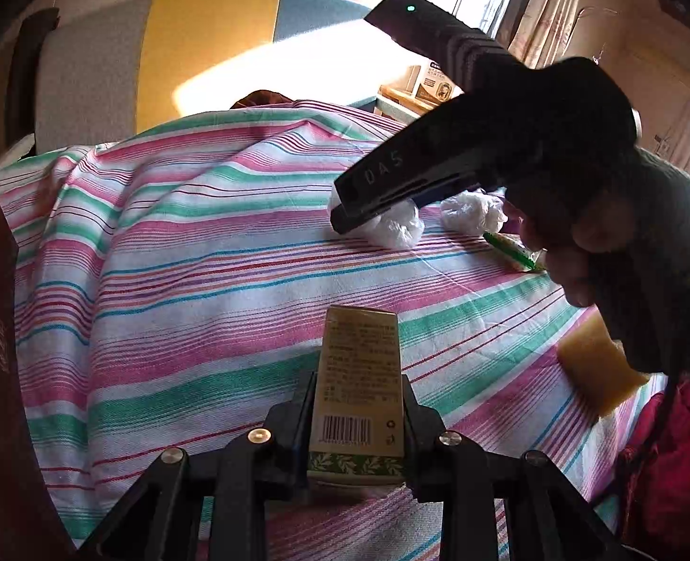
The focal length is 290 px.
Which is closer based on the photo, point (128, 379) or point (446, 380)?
point (128, 379)

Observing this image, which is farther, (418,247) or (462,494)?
(418,247)

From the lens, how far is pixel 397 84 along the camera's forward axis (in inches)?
43.45

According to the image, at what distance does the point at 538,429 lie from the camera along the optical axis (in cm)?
12.5

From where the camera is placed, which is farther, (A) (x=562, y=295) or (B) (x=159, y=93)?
(B) (x=159, y=93)

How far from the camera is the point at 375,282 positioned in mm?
182

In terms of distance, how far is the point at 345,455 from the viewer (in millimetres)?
73

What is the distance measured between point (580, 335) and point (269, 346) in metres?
0.206

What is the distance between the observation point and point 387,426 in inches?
3.16

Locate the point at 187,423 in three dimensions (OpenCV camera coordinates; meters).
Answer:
(-0.063, 0.054, 0.092)

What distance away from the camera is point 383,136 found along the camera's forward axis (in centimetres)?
43.1

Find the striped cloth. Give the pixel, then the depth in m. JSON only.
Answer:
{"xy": [187, 268], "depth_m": 0.149}

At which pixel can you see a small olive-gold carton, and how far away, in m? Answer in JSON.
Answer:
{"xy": [360, 348], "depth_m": 0.102}

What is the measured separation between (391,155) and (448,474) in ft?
0.343

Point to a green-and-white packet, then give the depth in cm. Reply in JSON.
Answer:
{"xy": [514, 251], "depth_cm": 23.4}

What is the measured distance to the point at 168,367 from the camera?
0.349 feet

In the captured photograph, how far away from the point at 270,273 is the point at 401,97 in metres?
1.131

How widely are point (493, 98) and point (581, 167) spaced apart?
3.5cm

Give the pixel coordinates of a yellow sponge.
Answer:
(599, 367)

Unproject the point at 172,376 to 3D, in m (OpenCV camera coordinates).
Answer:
(-0.074, 0.039, 0.104)

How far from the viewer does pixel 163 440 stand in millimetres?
84
